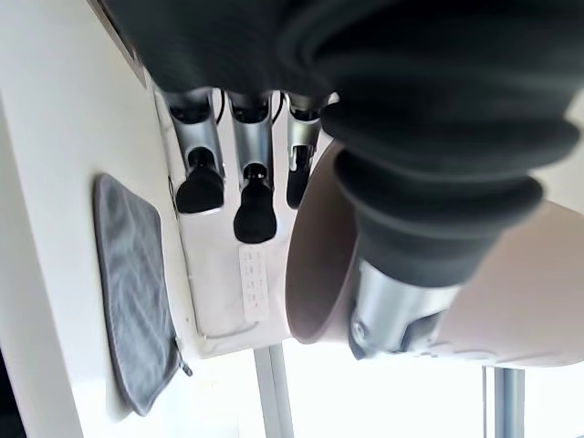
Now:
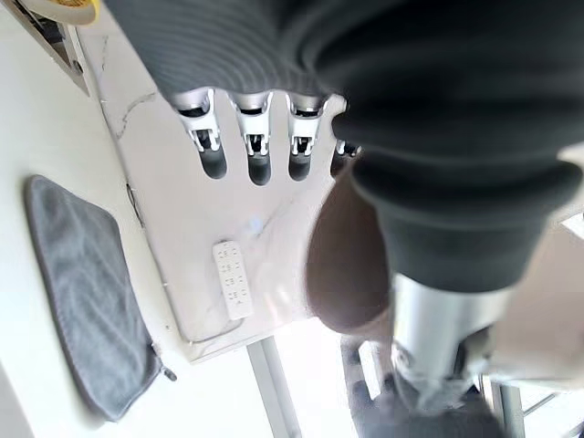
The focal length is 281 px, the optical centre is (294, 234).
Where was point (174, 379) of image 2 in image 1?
[190, 374]
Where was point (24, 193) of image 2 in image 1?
[93, 191]
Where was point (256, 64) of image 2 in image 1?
on the gripper
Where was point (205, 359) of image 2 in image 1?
[216, 355]
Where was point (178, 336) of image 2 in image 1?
[195, 329]
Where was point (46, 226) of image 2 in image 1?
[107, 223]
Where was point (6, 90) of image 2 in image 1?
[86, 89]
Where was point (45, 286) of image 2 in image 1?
[101, 280]
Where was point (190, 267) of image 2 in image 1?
[215, 264]
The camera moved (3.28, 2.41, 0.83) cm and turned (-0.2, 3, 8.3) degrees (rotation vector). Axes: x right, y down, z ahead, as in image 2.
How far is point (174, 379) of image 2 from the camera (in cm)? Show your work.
Same point in image 1: (190, 374)
Lens distortion: small
With the camera's turn undone = (190, 374) rotated by (0.2, -3, -8.3) degrees = (195, 390)
Disparity in x = 195 − 174 = 21 px
Pixels from centre = 195 − 294 = -99 px
Depth = (focal length × move right − pixels from centre × move ahead) / disparity = (281 × 3.28 − (-99) × 0.83) / 21 = (921.68 − (-82.17)) / 21 = 1003.85 / 21 = 47.8 cm
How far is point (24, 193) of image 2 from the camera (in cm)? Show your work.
Same point in image 1: (93, 191)
Lens distortion: small
With the camera's turn undone = (93, 191) rotated by (0.2, -3, -8.3) degrees = (65, 220)
Disparity in x = 65 − 24 = 41 px
Pixels from centre = 65 − 294 = -229 px
Depth = (focal length × move right − pixels from centre × move ahead) / disparity = (281 × 3.28 − (-229) × 0.83) / 41 = (921.68 − (-190.07)) / 41 = 1111.75 / 41 = 27.1 cm
